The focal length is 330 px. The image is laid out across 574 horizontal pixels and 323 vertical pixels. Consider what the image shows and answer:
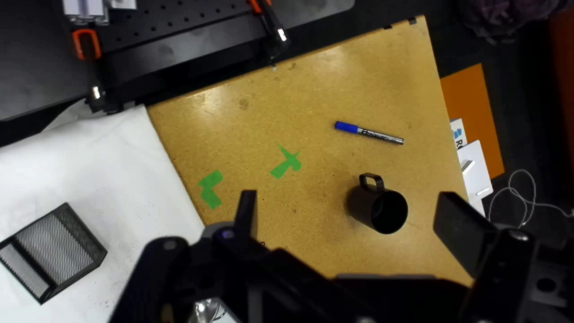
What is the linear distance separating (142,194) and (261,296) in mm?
544

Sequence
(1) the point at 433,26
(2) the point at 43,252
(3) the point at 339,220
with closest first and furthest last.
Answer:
(2) the point at 43,252 → (3) the point at 339,220 → (1) the point at 433,26

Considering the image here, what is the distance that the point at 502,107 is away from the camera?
169.0 cm

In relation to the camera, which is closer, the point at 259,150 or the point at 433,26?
the point at 259,150

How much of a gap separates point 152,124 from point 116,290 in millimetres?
303

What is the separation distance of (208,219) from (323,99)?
323mm

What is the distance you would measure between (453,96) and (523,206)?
0.851 metres

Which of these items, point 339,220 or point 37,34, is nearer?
point 37,34

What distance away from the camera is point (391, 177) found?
2.389 feet

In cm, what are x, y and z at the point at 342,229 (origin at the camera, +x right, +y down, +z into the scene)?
(12.1, 14.3, 70.6)

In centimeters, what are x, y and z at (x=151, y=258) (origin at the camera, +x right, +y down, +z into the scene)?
(-4.1, 2.9, 10.1)

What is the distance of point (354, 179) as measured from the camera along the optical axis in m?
0.702

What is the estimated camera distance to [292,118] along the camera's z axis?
2.107ft

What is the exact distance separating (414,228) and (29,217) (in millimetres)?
752

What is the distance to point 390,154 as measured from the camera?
72.0 centimetres

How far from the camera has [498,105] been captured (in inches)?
66.13

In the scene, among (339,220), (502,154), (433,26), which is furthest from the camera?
(502,154)

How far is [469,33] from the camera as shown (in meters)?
1.565

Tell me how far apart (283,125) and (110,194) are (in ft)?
1.082

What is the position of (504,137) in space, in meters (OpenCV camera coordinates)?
(1.137, -0.132, 1.719)

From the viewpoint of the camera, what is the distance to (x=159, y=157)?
1.908 feet

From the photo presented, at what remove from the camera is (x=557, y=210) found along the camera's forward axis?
1.895 metres

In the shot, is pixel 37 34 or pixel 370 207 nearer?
pixel 37 34
